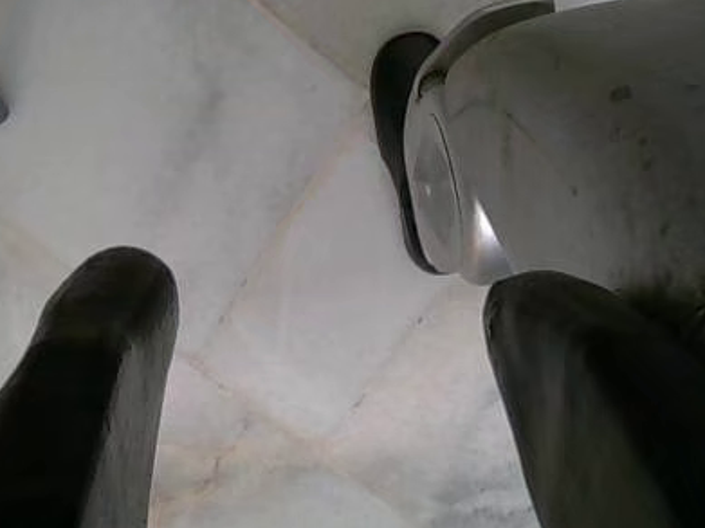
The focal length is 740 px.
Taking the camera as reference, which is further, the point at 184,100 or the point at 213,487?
the point at 213,487

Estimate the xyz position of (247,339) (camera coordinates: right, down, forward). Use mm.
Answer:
(-91, 67, 642)

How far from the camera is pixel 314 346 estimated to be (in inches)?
25.32

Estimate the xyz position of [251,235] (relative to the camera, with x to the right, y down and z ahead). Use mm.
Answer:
(-84, -24, 613)

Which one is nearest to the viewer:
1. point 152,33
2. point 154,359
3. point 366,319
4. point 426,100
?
point 154,359

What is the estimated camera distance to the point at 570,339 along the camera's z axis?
0.268ft

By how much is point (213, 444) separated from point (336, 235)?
0.755 feet

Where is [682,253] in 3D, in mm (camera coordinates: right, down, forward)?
(43, -1, 101)

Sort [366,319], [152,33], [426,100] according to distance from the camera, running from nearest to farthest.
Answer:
[426,100]
[152,33]
[366,319]

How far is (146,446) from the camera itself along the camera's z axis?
0.08 metres

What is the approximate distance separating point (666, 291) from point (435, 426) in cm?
57.9

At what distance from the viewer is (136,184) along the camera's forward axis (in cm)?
59.9

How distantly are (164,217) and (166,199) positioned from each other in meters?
0.02

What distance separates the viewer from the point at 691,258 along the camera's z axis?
0.10 meters

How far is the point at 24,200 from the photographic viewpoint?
0.60m

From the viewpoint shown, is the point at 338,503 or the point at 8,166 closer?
the point at 8,166

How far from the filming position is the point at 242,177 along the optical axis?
1.961ft

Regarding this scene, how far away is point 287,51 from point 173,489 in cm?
41.5

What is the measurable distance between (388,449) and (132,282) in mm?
607

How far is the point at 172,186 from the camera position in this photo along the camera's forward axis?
0.60m

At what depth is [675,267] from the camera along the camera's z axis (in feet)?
0.33

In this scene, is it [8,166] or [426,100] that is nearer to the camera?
[426,100]

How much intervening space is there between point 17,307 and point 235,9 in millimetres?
324
